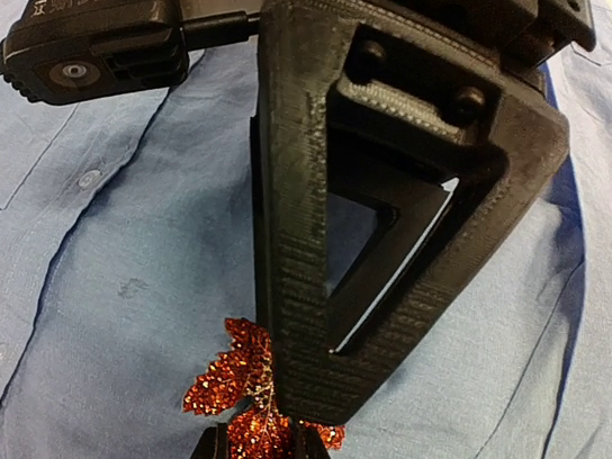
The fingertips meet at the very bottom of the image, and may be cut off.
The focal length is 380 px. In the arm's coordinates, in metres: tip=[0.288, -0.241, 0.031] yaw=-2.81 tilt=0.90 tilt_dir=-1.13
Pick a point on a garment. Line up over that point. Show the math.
Garment: at (81, 232)
Spot straight below the gripper: (265, 441)
Offset right in the picture ≈ -0.078 m
Offset up in the picture ≈ 0.079 m
Picture right, in the arm's axes = (cos(yaw), sin(yaw)) = (cos(-2.81), sin(-2.81)) = (-0.946, -0.326)
Picture up, in the arm's axes = (-sin(yaw), cos(yaw)) = (0.326, -0.946)
Move = offset right × picture right + offset up × picture up = -0.078 × (-0.946, -0.326) + 0.079 × (0.326, -0.946) = (0.100, -0.049) m
Target = tip + move = (0.288, -0.241) + (0.100, -0.049) = (0.388, -0.290) m
Distance to move = √(0.100² + (-0.049)²) = 0.111 m
Lined up before moving (within 0.02 m)? 0.111 ≥ 0.02, so no
